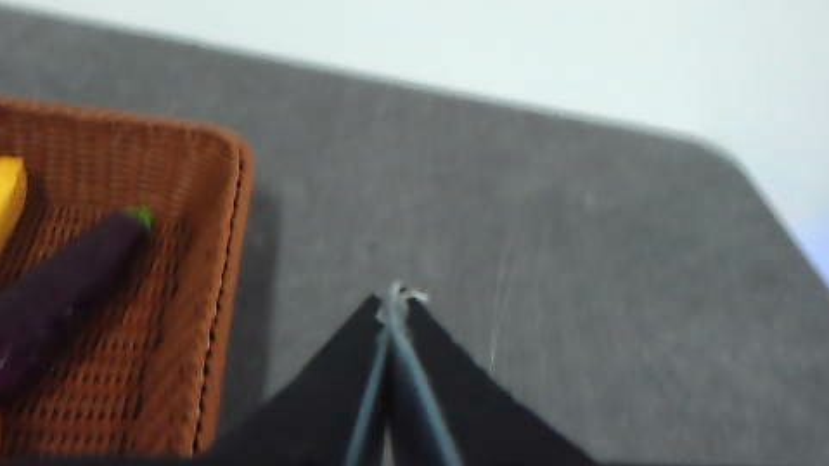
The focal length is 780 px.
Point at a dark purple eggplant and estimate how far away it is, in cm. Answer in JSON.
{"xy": [18, 331], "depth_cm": 35.0}
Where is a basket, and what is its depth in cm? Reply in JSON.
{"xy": [134, 388], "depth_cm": 39.0}
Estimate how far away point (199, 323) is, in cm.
36.4
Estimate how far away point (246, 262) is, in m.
0.498
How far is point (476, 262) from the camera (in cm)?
55.4
